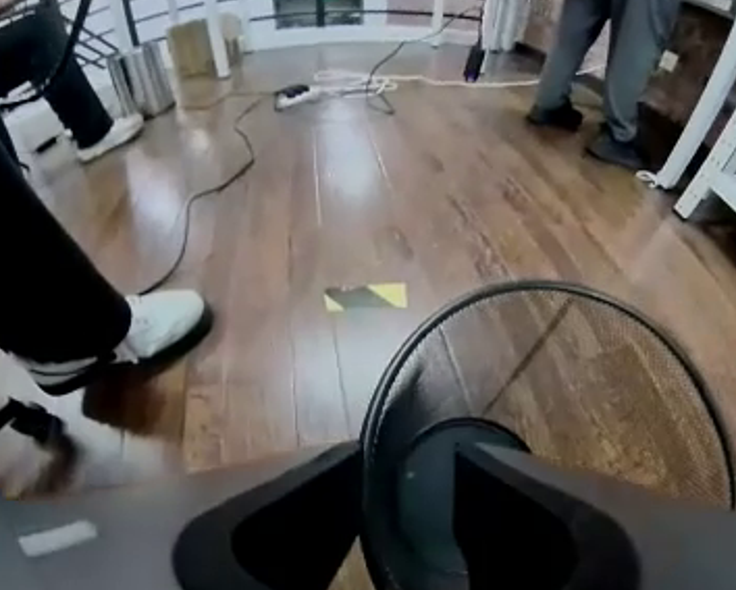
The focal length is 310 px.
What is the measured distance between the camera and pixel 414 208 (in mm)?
675

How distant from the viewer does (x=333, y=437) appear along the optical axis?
392mm

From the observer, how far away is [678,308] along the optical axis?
460 millimetres

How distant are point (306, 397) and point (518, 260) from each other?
0.453 metres

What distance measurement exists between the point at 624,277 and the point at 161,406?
0.870 m

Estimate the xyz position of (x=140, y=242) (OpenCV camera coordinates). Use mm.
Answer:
(-531, -121, 668)

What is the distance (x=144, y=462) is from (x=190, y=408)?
10.2 centimetres

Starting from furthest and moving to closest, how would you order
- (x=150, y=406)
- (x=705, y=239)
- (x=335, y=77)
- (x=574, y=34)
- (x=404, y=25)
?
(x=404, y=25) > (x=335, y=77) > (x=574, y=34) > (x=705, y=239) > (x=150, y=406)

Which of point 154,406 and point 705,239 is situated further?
point 705,239

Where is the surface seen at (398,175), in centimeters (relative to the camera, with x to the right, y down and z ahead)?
(7.0, -30.0, 76.0)

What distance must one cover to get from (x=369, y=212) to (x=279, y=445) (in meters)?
0.480

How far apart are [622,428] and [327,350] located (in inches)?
18.30

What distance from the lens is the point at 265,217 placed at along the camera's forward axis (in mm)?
682

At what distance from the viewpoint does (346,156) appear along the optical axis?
32.53 inches

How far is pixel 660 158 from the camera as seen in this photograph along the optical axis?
82.6 centimetres

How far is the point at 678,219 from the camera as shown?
62.9 cm

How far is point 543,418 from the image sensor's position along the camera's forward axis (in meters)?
0.386

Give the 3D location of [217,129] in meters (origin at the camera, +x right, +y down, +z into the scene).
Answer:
(-0.540, -0.571, 1.008)

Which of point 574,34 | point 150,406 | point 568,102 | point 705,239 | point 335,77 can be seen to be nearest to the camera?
point 150,406

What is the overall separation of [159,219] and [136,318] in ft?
1.268

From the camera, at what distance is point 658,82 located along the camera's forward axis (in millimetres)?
895

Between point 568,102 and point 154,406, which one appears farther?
point 568,102

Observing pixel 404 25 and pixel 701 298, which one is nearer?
pixel 701 298
